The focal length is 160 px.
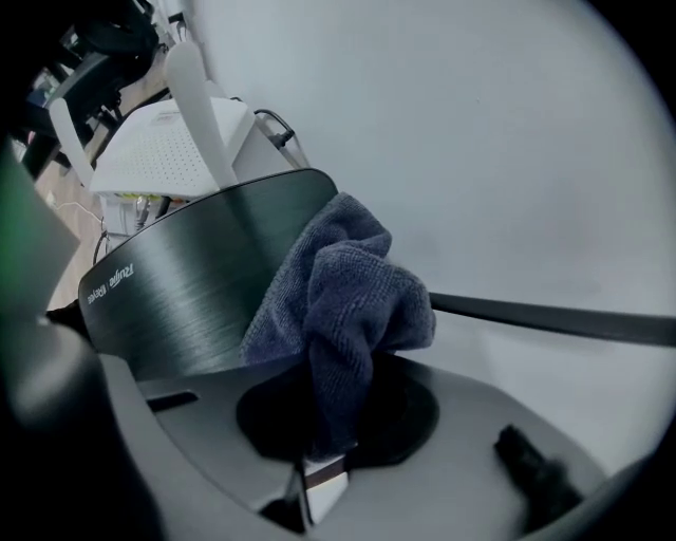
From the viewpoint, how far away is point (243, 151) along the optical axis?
0.131 meters

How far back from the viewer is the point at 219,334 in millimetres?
82

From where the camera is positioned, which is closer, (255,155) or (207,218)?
(207,218)

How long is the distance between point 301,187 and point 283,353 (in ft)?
0.378

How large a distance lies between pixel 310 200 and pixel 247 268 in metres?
0.061

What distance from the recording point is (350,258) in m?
0.092

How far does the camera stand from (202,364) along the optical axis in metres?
0.076

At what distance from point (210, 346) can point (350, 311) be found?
9.2cm

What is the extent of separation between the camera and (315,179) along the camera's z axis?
105 mm

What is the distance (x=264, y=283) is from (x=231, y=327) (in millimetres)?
35

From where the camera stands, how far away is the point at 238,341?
0.095 m

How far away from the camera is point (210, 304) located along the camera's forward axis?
0.267 ft

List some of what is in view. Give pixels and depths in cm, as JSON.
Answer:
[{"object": "blue-grey cloth", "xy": [346, 297], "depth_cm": 8.3}]

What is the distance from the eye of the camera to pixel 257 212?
9.2 cm

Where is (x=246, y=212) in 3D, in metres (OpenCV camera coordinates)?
(-0.059, -0.037, 0.090)

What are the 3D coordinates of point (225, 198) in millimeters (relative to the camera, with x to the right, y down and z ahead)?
(-74, -47, 85)

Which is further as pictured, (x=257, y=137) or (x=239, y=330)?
(x=257, y=137)

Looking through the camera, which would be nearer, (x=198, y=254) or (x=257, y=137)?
(x=198, y=254)
